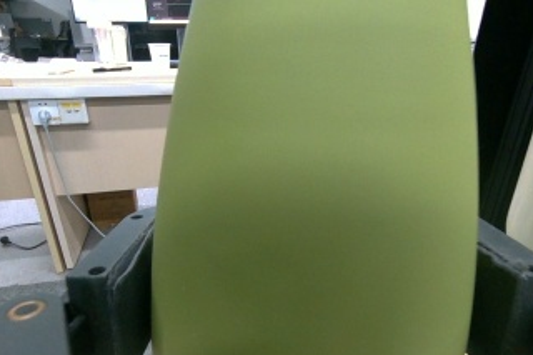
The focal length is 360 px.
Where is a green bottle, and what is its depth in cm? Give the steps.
Location: (315, 207)
Edge pixels: (159, 200), (477, 200)
Size in pixels = 477 - 159 = 318 px
Real size: about 5.6 cm
Distance = focal length * real size / size in pixels = 360 * 5.6 / 318 = 6.3 cm
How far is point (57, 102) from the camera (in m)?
1.174
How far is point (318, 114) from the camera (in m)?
0.058
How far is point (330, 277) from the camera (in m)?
0.060
